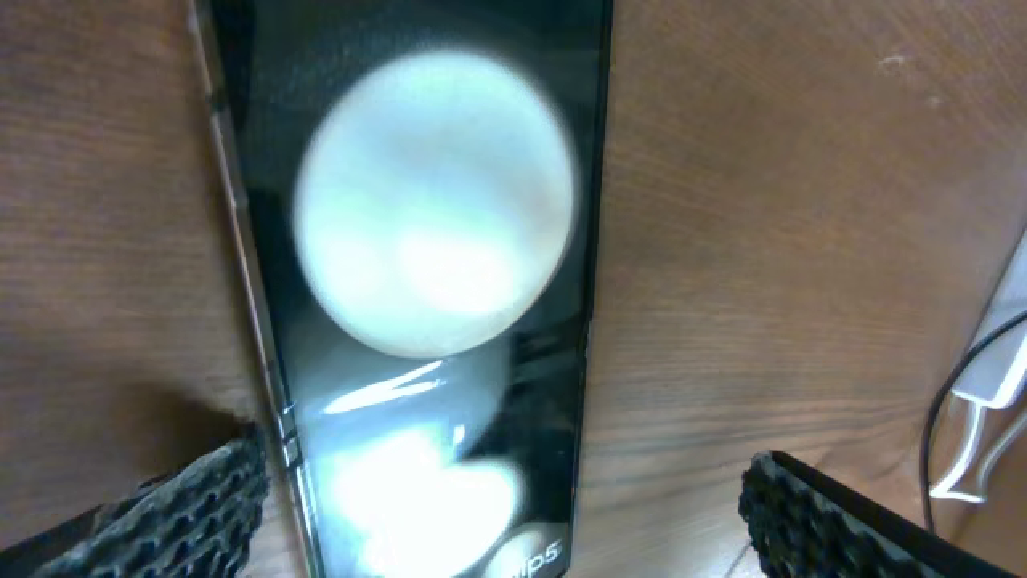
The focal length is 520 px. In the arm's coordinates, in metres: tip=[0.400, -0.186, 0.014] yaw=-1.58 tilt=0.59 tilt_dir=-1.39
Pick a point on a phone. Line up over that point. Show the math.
Phone: pixel (429, 442)
Where the gripper would land: (451, 414)
Gap right in the picture ≈ -0.005 m
Gap up in the picture ≈ -0.005 m
Picture right, in the arm's axes = (cos(yaw), sin(yaw)) = (cos(-1.58), sin(-1.58)) = (-0.009, -1.000)
Picture up, in the arm's axes = (-sin(yaw), cos(yaw)) = (1.000, -0.009)
Move = gap right · picture right + gap up · picture up = -0.005 · (-0.009, -1.000) + (-0.005) · (1.000, -0.009) = (-0.005, 0.005) m
Target = tip + move = (0.400, -0.186) + (-0.005, 0.005) = (0.395, -0.181) m
Distance to move = √((-0.005)² + 0.005²) = 0.007 m
Already lined up (within 0.02 m)? 0.007 < 0.02, so yes
